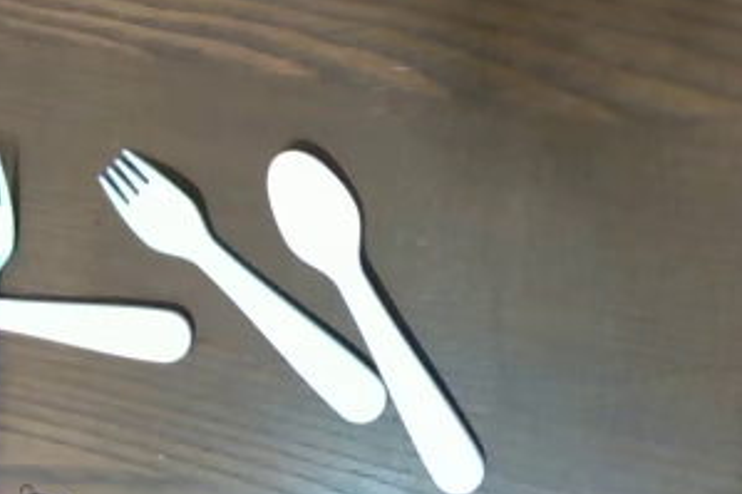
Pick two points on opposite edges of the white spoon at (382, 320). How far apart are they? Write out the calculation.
Real size: about 16.2 cm
Edge pixels: (279, 154), (480, 479)
Apparent size = sqrt((480 - 279)^2 + (479 - 154)^2) = 382 px
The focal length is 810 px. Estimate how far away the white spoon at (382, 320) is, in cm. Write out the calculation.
Distance = focal length * real size / apparent size = 810 * 16.2 / 382 = 34.4 cm
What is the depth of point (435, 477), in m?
0.340
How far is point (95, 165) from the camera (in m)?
0.357
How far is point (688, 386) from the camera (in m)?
0.337
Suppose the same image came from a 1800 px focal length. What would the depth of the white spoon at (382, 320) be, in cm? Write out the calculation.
Distance = focal length * real size / apparent size = 1800 * 16.2 / 382 = 76.3 cm
